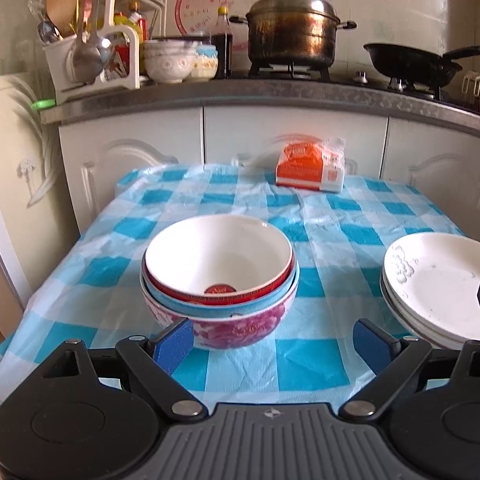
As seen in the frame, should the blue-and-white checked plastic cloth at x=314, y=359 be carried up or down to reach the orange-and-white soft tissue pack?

Up

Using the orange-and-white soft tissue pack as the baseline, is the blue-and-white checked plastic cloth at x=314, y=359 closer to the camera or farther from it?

Closer

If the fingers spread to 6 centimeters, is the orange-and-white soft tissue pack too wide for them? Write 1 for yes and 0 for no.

1

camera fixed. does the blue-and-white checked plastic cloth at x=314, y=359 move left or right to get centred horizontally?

Left

